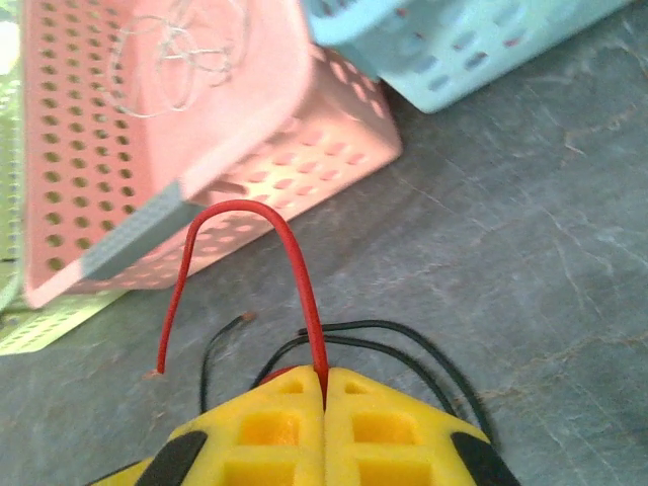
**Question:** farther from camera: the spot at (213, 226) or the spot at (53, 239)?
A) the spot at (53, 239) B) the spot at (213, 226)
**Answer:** A) the spot at (53, 239)

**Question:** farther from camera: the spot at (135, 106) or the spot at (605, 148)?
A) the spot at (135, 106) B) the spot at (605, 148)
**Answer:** A) the spot at (135, 106)

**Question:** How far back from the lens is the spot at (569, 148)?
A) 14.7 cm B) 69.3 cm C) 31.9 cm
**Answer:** A) 14.7 cm

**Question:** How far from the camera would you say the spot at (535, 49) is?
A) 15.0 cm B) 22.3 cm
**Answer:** A) 15.0 cm

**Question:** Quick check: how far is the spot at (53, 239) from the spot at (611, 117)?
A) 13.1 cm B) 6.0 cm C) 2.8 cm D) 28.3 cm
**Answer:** D) 28.3 cm

